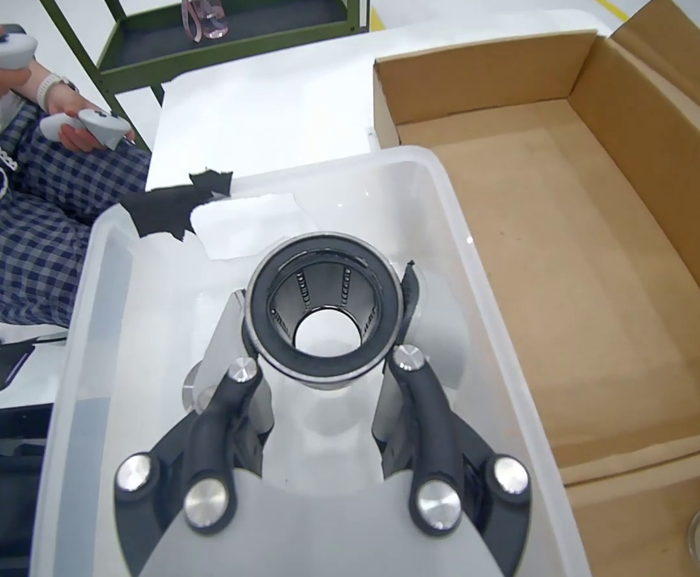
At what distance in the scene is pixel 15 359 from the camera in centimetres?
47.8

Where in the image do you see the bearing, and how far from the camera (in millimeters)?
(321, 369), 99 millimeters

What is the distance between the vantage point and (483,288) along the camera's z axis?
0.134 m

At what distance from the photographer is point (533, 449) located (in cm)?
10.6

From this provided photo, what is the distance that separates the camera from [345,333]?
22.9 centimetres

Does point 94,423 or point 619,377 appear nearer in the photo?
point 94,423

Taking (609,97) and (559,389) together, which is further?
(609,97)

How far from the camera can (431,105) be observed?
305 millimetres

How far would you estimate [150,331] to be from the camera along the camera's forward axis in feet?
0.779

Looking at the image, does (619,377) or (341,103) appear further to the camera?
(341,103)

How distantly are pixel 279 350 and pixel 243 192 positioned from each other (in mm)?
111

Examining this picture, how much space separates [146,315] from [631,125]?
43.9 cm

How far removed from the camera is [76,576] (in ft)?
0.348

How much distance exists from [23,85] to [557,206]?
75.3cm

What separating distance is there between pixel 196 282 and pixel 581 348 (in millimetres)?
287

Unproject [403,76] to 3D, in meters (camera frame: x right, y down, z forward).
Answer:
(0.047, -0.191, 0.275)

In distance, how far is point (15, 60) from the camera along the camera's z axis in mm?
395

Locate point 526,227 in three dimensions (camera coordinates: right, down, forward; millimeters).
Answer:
(143, -50, 254)
